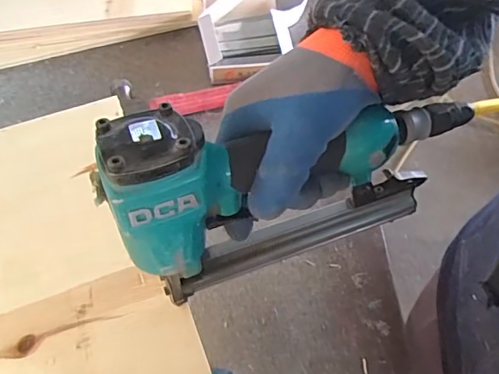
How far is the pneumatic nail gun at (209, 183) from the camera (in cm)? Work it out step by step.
Edges: (96, 120), (472, 118)
Physical size: about 25.8 cm
Apparent size = sqrt((472 - 96)^2 + (120 - 118)^2) = 376 px
Focal length: about 490 px
Depth = focal length * physical size / apparent size = 490 * 25.8 / 376 = 33.6 cm
